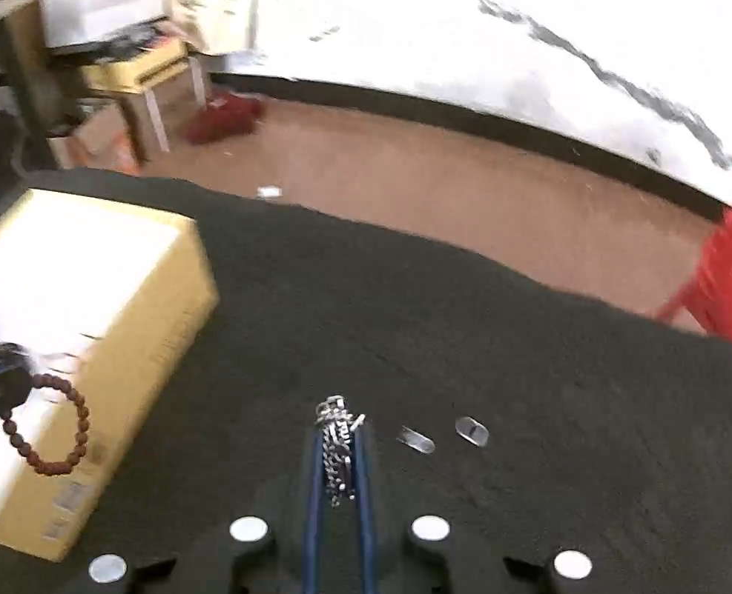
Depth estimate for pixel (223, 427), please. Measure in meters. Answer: That's 0.364 m.
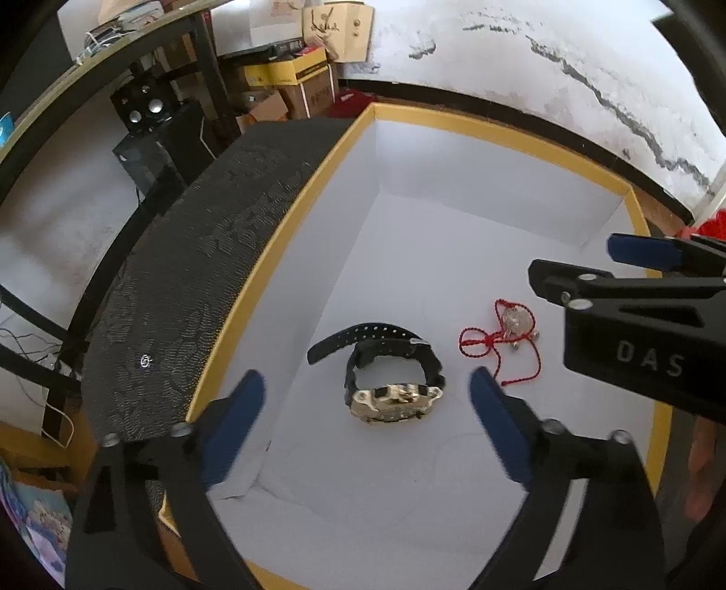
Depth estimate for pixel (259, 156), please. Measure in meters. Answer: That's 0.344 m.
